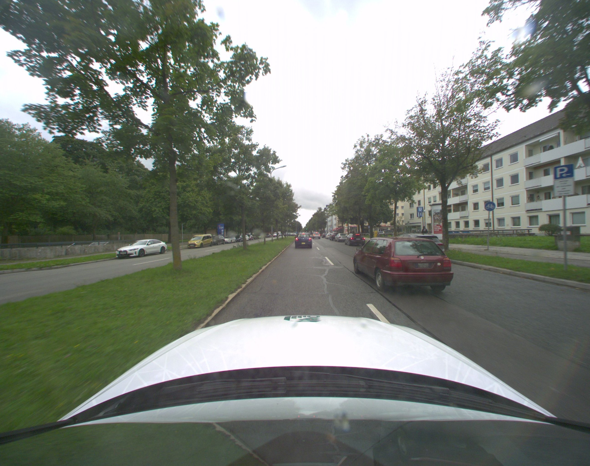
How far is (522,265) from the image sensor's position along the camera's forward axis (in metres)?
8.18

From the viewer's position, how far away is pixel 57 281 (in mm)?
8104

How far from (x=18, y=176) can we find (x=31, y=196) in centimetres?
194

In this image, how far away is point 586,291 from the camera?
215 inches

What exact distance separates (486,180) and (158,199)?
57.2 metres

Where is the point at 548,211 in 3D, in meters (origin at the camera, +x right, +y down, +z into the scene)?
(30.04, -2.40, 26.59)

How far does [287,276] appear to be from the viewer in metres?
7.61

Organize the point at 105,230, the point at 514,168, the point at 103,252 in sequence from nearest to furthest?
the point at 103,252 → the point at 514,168 → the point at 105,230

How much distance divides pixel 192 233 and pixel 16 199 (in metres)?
50.4

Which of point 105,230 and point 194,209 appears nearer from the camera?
point 194,209

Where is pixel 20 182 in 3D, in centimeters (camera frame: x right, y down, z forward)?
(-2960, -519, 2345)

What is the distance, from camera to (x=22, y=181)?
2141cm

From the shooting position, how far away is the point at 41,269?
43.2 ft

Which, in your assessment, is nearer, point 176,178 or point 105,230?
point 176,178

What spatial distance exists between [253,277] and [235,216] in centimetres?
1050

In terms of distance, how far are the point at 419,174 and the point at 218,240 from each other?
30.5 meters

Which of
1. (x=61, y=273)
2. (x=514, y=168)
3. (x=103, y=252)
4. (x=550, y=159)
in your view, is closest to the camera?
(x=61, y=273)

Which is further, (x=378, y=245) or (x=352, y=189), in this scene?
(x=352, y=189)

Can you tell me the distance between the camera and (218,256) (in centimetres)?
1305

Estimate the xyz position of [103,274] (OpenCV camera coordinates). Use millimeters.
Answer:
(-8276, 1772, 9336)

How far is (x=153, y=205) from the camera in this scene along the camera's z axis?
3475 cm

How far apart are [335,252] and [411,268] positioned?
12.0 m

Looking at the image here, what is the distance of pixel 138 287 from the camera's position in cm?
551
